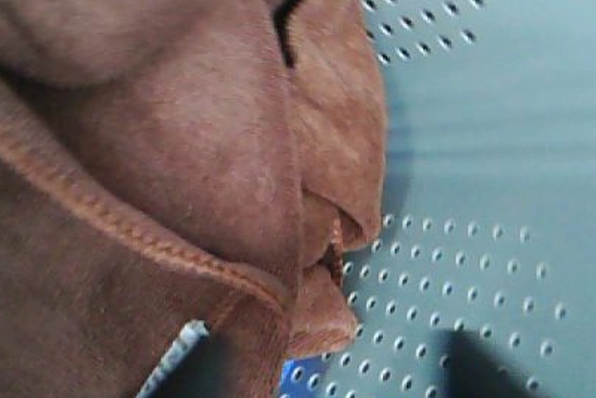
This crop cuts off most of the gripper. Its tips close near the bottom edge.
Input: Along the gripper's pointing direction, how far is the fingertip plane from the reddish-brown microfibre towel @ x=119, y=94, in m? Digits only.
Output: 0.093
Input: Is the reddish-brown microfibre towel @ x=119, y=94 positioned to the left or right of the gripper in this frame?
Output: left
